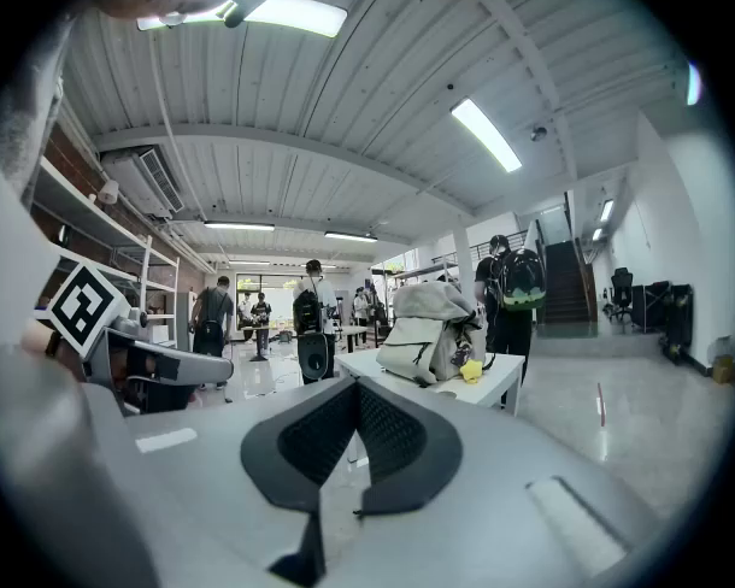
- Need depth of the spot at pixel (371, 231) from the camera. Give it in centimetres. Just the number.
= 401
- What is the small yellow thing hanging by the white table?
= a star-shaped charm
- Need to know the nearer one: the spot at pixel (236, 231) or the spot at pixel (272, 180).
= spot at pixel (272, 180)
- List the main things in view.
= people, bags, tables, shelves, stairs, ceiling lights, gripper
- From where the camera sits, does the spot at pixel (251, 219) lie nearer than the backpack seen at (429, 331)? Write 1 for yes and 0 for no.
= 0
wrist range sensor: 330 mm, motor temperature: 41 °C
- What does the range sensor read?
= 330 mm
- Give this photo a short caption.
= Wide-angle gripper view of a busy workspace
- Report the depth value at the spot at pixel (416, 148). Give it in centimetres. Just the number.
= 184
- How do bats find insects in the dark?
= Many bats make high-pitched calls and listen for the echoes.
